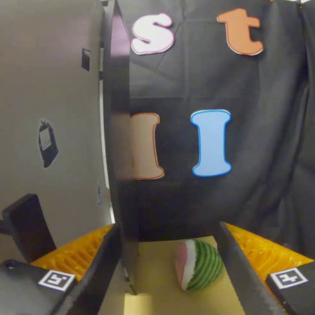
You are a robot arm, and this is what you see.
pixel [257, 15] to the toy watermelon slice near [199, 264] dist:
1.155 m.
depth to the toy watermelon slice near [199, 264]:
0.611 m.
pixel [223, 171] camera distance:
0.855 m.
pixel [223, 171] to pixel [144, 19] straight line:
0.826 m.
pixel [244, 6] z-depth:
0.641 m.
